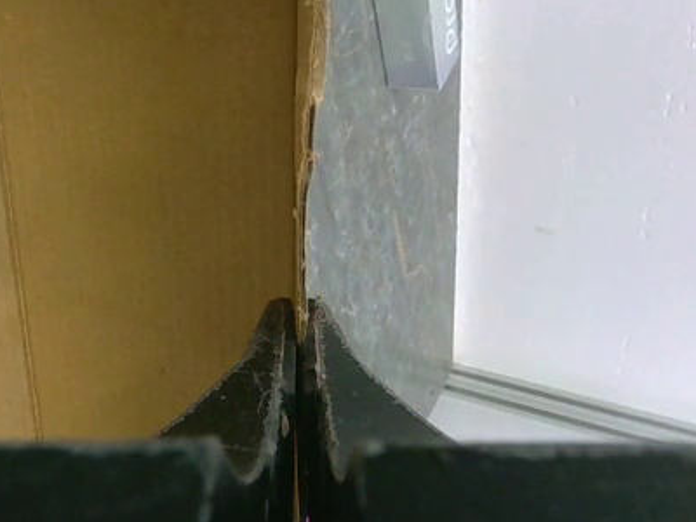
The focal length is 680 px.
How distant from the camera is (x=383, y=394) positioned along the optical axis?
0.095 meters

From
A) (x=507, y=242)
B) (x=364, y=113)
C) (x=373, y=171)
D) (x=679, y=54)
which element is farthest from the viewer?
(x=507, y=242)

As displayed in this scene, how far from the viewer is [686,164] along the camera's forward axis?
0.604m

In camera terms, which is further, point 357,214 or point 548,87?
point 548,87

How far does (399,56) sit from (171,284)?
311 mm

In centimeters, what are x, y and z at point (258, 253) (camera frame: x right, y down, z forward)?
(-2.2, -0.2, 16.4)

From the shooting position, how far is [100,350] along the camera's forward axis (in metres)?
0.191

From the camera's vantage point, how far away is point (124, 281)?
182 mm

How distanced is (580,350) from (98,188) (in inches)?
26.18

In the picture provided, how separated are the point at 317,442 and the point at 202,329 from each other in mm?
106

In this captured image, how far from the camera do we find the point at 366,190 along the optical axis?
18.32 inches

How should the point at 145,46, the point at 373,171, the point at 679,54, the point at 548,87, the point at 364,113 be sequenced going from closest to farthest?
the point at 145,46, the point at 364,113, the point at 373,171, the point at 679,54, the point at 548,87

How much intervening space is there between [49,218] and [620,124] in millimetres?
546

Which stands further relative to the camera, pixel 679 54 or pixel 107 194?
pixel 679 54

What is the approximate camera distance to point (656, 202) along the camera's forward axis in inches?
24.93

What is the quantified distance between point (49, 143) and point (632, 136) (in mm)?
552

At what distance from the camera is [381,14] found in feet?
1.389

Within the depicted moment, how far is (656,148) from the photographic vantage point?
0.608 meters

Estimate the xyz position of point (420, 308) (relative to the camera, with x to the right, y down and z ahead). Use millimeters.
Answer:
(66, 44, 641)

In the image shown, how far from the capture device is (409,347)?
0.632 metres

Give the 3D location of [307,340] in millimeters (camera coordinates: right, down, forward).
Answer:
(-7, 14, 120)

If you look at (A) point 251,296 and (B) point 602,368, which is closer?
(A) point 251,296

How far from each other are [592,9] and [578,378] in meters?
0.397
